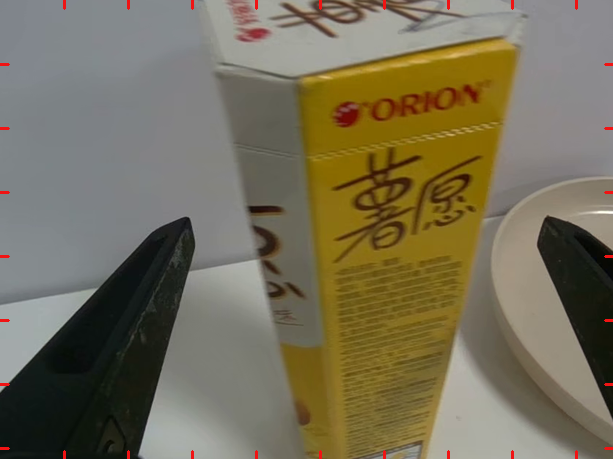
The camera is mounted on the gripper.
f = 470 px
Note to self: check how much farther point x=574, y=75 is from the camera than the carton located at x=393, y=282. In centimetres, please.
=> Point x=574, y=75 is 17.4 centimeters farther back.
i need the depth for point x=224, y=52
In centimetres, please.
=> Close to 8.5 centimeters.
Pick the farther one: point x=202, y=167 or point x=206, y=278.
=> Probably point x=206, y=278.
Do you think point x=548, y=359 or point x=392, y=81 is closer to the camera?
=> Point x=392, y=81 is closest.
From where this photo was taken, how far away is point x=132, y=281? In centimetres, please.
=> It's roughly 9.6 centimeters from the lens.
